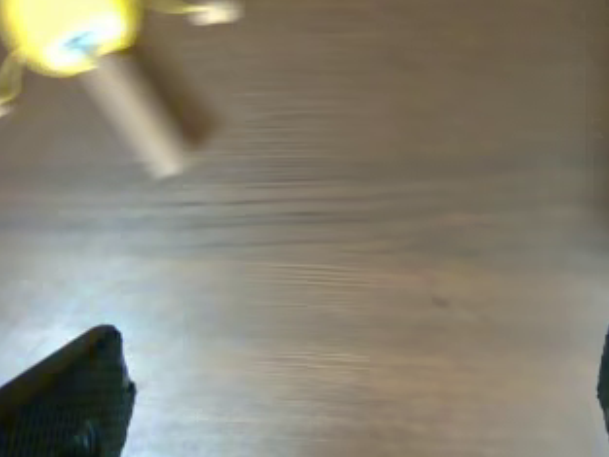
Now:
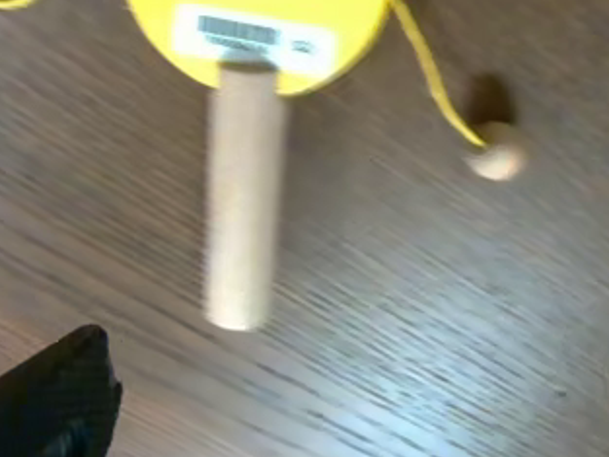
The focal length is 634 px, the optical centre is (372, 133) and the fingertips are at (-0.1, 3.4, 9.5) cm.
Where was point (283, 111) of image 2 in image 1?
[126, 60]
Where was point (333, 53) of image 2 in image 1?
[119, 20]
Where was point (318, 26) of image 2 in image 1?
[104, 14]
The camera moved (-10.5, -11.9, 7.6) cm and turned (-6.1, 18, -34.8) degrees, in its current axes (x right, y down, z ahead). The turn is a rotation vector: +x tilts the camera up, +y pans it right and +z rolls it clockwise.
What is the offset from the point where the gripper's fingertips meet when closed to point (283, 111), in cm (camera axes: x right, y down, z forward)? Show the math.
In image 1: (126, 60)
Lens distortion: small
With the camera's turn undone = (126, 60) rotated by (6.1, -18, 34.8) degrees = (-8, -249)
Parallax in y = -249 - 111 = -360 px
Pixels from centre = -249 - 133 = -382 px
Depth = (focal length * move down - pixels from centre * move ahead) / parallax = (634 * (-11.9) - (-382) * 7.6) / (-360) = (-7544.6 - (-2903.2)) / (-360) = -4641.4 / (-360) = 12.9 cm
Right of the camera = (x - centre x) * depth / focal length = (283 - 372) * 12.9 / 634 = -1.8 cm
Down from the camera = (y - centre y) * depth / focal length = (111 - 133) * 12.9 / 634 = -0.4 cm
Offset = (right, down, depth) - fingertips = (-1.8, -0.4, 12.9) - (-0.1, 3.4, 9.5) = (-1.7, -3.8, 3.4) cm
Is that point where the fingertips would close? no
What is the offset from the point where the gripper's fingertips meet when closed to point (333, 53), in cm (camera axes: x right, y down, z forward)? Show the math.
In image 1: (119, 20)
Lens distortion: small
With the camera's turn undone = (119, 20) rotated by (6.1, -18, 34.8) degrees = (11, -295)
Parallax in y = -295 - 53 = -348 px
Pixels from centre = -295 - 133 = -428 px
Depth = (focal length * move down - pixels from centre * move ahead) / parallax = (634 * (-11.9) - (-428) * 7.6) / (-348) = (-7544.6 - (-3252.8)) / (-348) = -4291.8 / (-348) = 12.3 cm
Right of the camera = (x - centre x) * depth / focal length = (333 - 372) * 12.3 / 634 = -0.8 cm
Down from the camera = (y - centre y) * depth / focal length = (53 - 133) * 12.3 / 634 = -1.6 cm
Offset = (right, down, depth) - fingertips = (-0.8, -1.6, 12.3) - (-0.1, 3.4, 9.5) = (-0.7, -5.0, 2.8) cm
Is that point where the fingertips would close? no
